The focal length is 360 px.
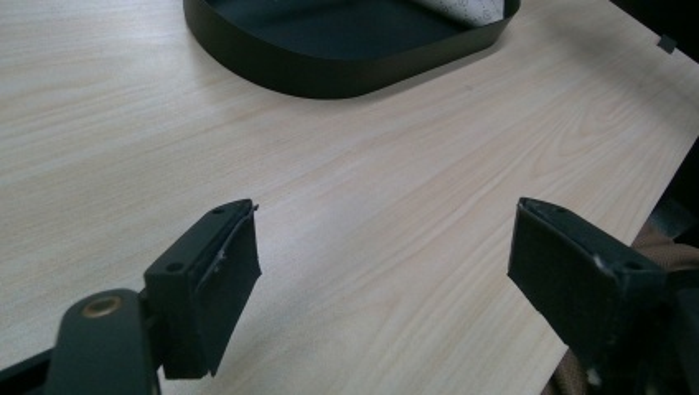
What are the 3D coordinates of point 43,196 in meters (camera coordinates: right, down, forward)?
(-0.121, 0.000, 0.140)

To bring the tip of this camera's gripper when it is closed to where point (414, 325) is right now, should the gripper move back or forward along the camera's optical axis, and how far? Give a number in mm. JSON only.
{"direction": "forward", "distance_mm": 43}

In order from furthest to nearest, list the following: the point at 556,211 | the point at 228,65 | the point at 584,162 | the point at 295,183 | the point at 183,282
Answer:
the point at 584,162 → the point at 228,65 → the point at 295,183 → the point at 556,211 → the point at 183,282

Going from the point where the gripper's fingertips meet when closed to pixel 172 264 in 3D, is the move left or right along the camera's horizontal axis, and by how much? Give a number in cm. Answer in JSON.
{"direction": "left", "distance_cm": 4.3}

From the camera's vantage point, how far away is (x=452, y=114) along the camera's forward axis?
9.64 inches

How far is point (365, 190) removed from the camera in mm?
188

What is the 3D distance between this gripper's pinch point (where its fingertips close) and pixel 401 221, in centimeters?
7.3

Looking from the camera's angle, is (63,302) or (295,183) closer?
(63,302)

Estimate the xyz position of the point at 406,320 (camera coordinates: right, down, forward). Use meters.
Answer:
(0.025, 0.054, 0.157)

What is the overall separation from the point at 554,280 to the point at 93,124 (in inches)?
7.50

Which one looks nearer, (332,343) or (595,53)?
(332,343)

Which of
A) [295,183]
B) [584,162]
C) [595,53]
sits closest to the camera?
[295,183]

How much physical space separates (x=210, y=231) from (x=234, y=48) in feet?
0.481

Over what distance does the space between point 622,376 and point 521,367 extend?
0.103 metres

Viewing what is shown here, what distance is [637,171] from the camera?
0.898 ft

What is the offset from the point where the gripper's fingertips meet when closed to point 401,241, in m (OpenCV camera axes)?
(0.016, 0.014, 0.064)

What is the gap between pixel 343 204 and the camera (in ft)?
0.589

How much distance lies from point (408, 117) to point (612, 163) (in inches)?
6.68

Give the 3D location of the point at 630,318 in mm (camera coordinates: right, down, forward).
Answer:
(52, 22, 66)

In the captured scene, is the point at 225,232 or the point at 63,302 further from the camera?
the point at 63,302

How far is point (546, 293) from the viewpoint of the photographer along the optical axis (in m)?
0.085

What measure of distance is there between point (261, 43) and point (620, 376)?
0.189 m

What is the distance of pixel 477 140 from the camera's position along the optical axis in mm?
237

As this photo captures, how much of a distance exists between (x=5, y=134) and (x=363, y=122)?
0.547 feet

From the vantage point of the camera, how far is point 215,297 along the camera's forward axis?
0.239 feet

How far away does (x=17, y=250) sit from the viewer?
0.420ft

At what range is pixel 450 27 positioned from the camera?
1.011ft
